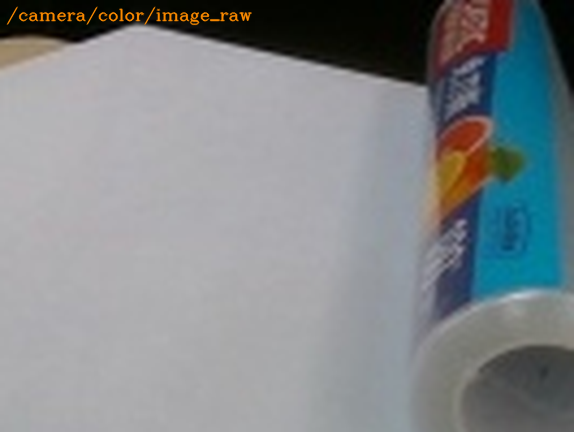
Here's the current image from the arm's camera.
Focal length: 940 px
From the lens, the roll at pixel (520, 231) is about 22 centimeters away.
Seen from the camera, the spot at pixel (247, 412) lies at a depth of 25 centimeters.
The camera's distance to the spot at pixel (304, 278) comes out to 32 centimeters.
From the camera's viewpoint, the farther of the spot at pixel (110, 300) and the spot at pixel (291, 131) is the spot at pixel (291, 131).
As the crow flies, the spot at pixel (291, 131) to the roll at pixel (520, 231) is 22 centimeters.
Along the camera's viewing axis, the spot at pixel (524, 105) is 30 centimeters out.
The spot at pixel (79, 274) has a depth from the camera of 32 centimeters.
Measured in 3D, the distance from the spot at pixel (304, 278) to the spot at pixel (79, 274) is 7 centimeters.
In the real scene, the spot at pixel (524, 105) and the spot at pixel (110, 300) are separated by 15 centimeters, point to point.
